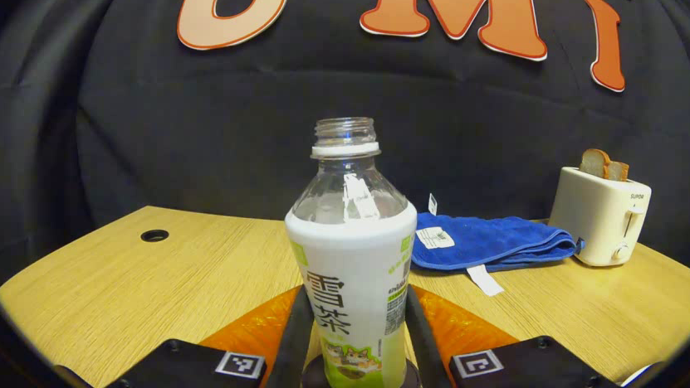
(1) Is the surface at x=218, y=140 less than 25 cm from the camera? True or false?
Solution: false
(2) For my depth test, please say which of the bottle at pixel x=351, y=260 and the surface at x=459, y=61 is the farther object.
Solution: The surface at x=459, y=61 sits farther back.
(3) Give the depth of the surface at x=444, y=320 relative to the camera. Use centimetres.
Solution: The surface at x=444, y=320 sits about 9.9 cm away.
